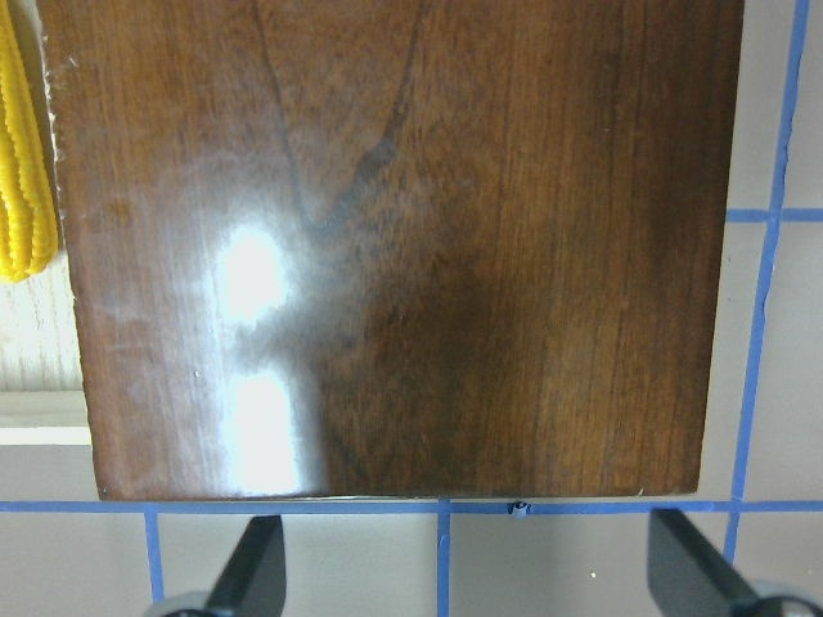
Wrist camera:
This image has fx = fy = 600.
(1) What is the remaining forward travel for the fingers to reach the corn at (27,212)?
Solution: 135 mm
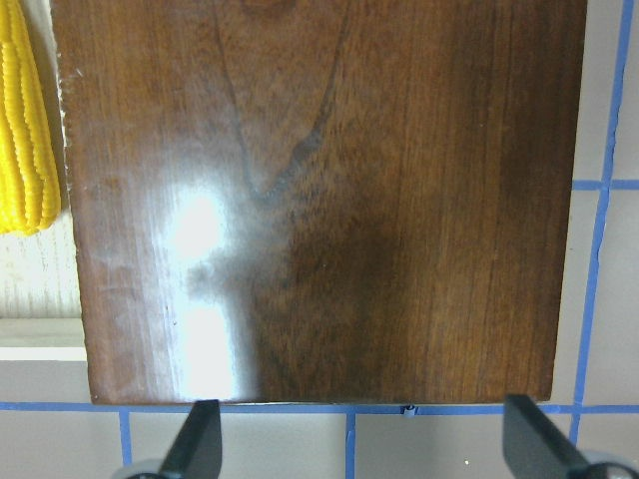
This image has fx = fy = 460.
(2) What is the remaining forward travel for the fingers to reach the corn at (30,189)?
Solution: 137 mm
